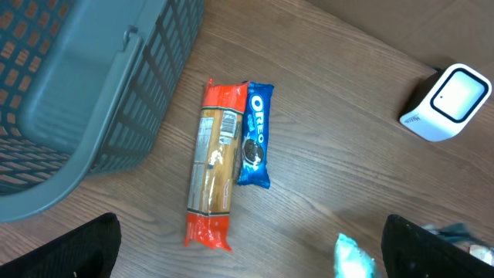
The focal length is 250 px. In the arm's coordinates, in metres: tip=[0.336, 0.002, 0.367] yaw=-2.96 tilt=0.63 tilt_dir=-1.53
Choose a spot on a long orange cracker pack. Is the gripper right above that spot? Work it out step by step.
Long orange cracker pack: pixel (212, 165)
Where the gripper would land: (225, 192)
Error right in the image ≈ -0.023 m
Error up in the image ≈ 0.045 m
Image right, in the arm's axes = (cos(yaw), sin(yaw)) = (cos(-2.96), sin(-2.96)) = (-0.984, -0.181)
Image up, in the arm's axes = (-sin(yaw), cos(yaw)) = (0.181, -0.984)
Move = error right × image right + error up × image up = -0.023 × (-0.984, -0.181) + 0.045 × (0.181, -0.984) = (0.031, -0.040) m
New position = tip + move = (0.336, 0.002) + (0.031, -0.040) = (0.367, -0.038) m
Length of the move = √(0.031² + (-0.040)²) = 0.051 m
Lined up (within 0.02 m)? 0.051 ≥ 0.02, so no
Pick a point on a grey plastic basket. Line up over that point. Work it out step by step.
Grey plastic basket: pixel (163, 101)
Where the gripper would land: (225, 192)
Error right in the image ≈ -0.103 m
Error up in the image ≈ 0.141 m
Image right, in the arm's axes = (cos(yaw), sin(yaw)) = (cos(-2.96), sin(-2.96)) = (-0.984, -0.181)
Image up, in the arm's axes = (-sin(yaw), cos(yaw)) = (0.181, -0.984)
Move = error right × image right + error up × image up = -0.103 × (-0.984, -0.181) + 0.141 × (0.181, -0.984) = (0.127, -0.120) m
New position = tip + move = (0.336, 0.002) + (0.127, -0.120) = (0.463, -0.118) m
Length of the move = √(0.127² + (-0.120)²) = 0.175 m
Lined up before the move (within 0.02 m)? 0.175 ≥ 0.02, so no
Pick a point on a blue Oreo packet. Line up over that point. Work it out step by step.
Blue Oreo packet: pixel (255, 144)
Where the gripper would land: (225, 192)
Error right in the image ≈ 0.049 m
Error up in the image ≈ 0.084 m
Image right, in the arm's axes = (cos(yaw), sin(yaw)) = (cos(-2.96), sin(-2.96)) = (-0.984, -0.181)
Image up, in the arm's axes = (-sin(yaw), cos(yaw)) = (0.181, -0.984)
Move = error right × image right + error up × image up = 0.049 × (-0.984, -0.181) + 0.084 × (0.181, -0.984) = (-0.033, -0.092) m
New position = tip + move = (0.336, 0.002) + (-0.033, -0.092) = (0.303, -0.090) m
Length of the move = √((-0.033)² + (-0.092)²) = 0.098 m
Lined up before the move (within 0.02 m)? 0.098 ≥ 0.02, so no
